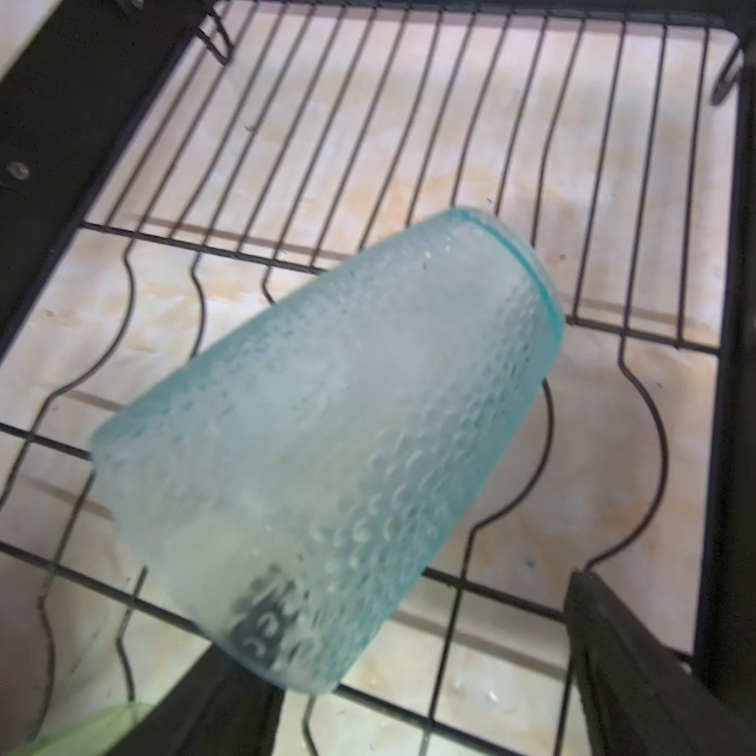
Straight-line range from the fingertips to the dish rack at pixel (243, 135): 23.6 cm.
